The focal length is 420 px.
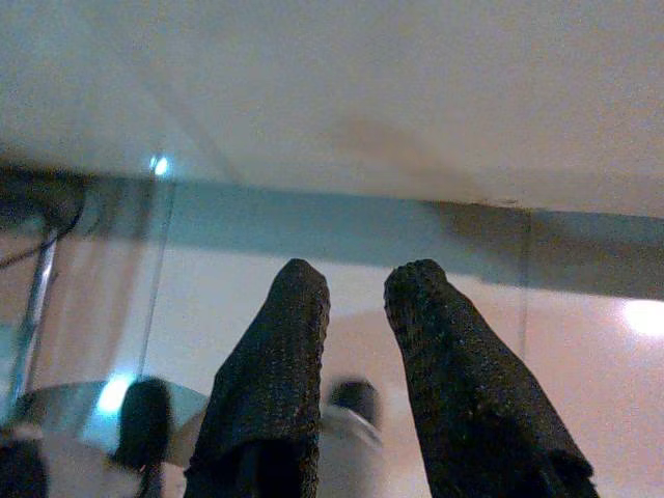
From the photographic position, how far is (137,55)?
0.299 meters

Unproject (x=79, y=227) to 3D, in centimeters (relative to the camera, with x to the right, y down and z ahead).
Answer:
(-43.2, -2.8, 71.4)

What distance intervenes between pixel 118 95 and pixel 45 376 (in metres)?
0.536

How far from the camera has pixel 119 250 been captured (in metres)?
0.706

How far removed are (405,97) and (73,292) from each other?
0.647m

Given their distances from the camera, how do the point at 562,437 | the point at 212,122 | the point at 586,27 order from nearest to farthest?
1. the point at 562,437
2. the point at 586,27
3. the point at 212,122

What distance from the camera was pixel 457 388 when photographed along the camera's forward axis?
65mm

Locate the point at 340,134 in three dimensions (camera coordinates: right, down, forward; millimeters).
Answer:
(8, -104, 398)

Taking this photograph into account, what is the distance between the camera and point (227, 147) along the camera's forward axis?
18.53 inches

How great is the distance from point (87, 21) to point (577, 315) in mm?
704

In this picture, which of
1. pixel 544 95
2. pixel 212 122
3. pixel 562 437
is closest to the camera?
pixel 562 437

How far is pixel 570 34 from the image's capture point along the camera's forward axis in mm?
226

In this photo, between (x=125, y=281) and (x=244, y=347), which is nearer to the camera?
(x=244, y=347)

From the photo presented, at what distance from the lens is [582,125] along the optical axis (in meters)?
0.325

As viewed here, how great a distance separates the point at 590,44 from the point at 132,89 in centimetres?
33.6

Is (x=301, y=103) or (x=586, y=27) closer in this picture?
(x=586, y=27)

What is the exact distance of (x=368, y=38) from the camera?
248 mm

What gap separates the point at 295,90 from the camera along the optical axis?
32.5cm

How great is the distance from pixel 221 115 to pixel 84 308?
0.487 metres

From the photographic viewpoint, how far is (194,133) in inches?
17.29

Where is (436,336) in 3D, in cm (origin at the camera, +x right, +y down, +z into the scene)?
(1.8, 1.6, 7.4)

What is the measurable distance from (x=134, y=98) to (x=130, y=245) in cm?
39.8
